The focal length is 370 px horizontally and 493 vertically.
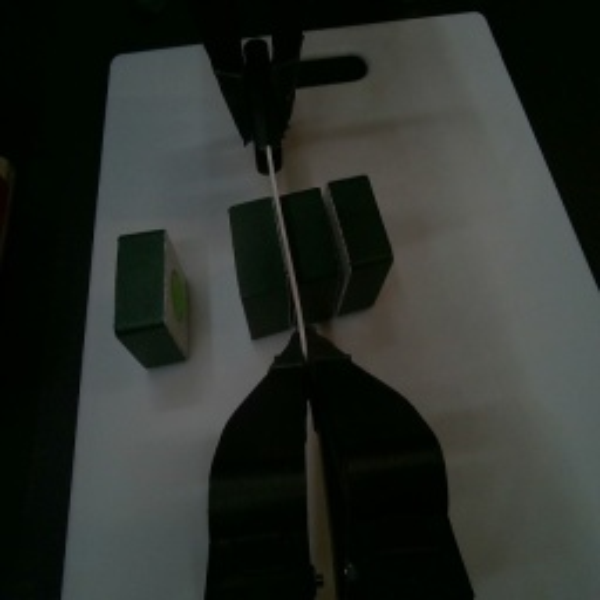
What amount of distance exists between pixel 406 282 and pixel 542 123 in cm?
14.1

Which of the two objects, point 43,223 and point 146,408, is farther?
point 43,223

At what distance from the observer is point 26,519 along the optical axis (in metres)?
0.170

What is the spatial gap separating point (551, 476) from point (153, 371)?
201mm

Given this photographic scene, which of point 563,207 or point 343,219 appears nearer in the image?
point 343,219

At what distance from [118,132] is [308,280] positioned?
16.5 centimetres

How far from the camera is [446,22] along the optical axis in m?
0.275

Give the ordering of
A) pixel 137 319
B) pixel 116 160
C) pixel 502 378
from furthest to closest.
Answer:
pixel 116 160 > pixel 502 378 > pixel 137 319

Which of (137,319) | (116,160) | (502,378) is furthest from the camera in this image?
(116,160)

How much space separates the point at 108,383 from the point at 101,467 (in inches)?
1.23

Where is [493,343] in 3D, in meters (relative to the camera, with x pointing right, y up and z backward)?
(0.103, -0.016, -0.196)

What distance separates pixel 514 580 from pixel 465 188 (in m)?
0.160

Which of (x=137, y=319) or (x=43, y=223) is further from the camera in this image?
(x=43, y=223)

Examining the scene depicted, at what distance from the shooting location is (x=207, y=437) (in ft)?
0.588

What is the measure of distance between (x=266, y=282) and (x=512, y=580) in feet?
0.481

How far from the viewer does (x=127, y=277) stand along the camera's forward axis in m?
0.161

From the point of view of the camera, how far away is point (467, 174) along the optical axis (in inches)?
9.06

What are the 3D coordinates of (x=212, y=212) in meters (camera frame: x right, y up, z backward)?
(-0.053, 0.041, -0.219)

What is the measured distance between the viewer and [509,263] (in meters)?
0.211

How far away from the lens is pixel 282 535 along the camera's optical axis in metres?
0.072

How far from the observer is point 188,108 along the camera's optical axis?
245mm

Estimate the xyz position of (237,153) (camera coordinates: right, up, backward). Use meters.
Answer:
(-0.040, 0.071, -0.233)

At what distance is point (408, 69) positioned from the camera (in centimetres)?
25.8
